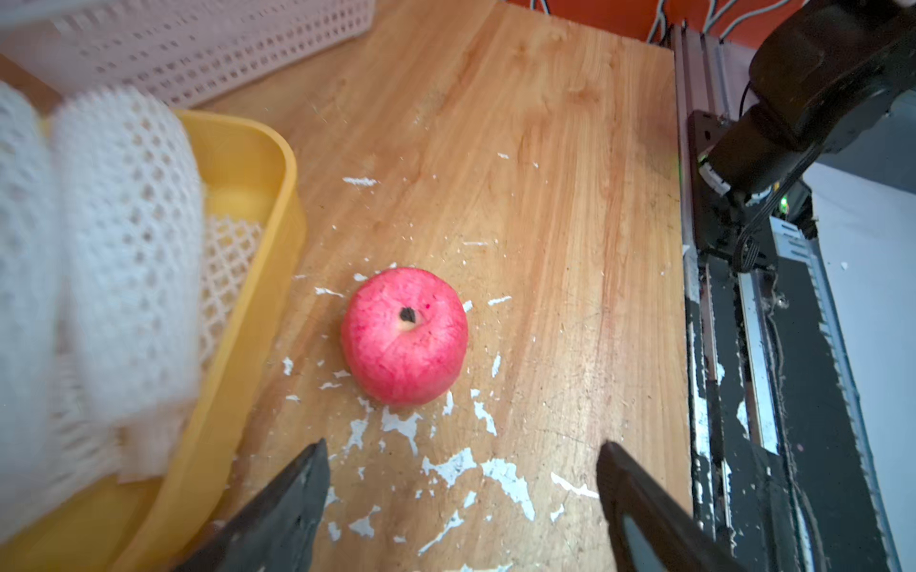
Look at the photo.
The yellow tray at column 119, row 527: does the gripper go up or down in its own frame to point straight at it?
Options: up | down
down
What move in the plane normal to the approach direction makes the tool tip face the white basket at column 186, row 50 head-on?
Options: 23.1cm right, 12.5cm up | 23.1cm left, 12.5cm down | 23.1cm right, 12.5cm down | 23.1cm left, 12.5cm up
23.1cm left, 12.5cm up
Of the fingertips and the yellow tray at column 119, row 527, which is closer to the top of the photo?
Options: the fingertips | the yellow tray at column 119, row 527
the fingertips
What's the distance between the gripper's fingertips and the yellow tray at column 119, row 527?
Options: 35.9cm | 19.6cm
19.6cm
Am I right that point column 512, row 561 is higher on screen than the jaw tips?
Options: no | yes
no
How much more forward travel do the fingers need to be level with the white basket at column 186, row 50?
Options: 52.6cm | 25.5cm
25.5cm
